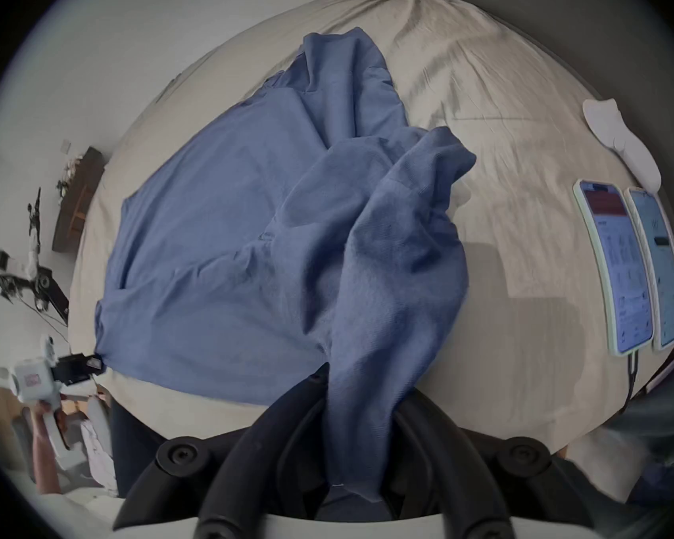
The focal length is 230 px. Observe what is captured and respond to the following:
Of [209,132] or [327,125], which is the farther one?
[209,132]

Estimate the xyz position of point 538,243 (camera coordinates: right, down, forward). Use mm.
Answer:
(142, -20, 117)

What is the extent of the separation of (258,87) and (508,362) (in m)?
0.483

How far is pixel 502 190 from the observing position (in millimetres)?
133

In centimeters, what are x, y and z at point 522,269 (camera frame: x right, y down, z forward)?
(12.4, -0.1, 11.8)

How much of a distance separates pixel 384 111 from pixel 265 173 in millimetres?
132

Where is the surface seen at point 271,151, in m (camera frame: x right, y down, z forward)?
(-0.071, -0.127, 0.216)

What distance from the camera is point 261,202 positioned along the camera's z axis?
19.9 cm

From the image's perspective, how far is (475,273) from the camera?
12.9 cm

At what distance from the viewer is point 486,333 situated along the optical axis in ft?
0.389

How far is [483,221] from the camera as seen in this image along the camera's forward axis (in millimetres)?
134

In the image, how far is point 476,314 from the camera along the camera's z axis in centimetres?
12.4

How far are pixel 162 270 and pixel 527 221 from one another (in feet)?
1.212

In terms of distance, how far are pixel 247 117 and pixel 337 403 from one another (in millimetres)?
350

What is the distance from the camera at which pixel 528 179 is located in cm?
12.7

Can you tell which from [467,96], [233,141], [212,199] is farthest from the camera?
[233,141]

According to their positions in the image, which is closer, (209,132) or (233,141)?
(233,141)

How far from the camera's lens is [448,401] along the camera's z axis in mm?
117

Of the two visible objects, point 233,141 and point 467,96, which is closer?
point 467,96

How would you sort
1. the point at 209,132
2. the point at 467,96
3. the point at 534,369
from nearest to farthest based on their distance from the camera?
1. the point at 534,369
2. the point at 467,96
3. the point at 209,132

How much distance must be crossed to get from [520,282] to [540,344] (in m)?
0.045

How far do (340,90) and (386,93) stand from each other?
5.1 centimetres

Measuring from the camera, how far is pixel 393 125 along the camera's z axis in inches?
6.82
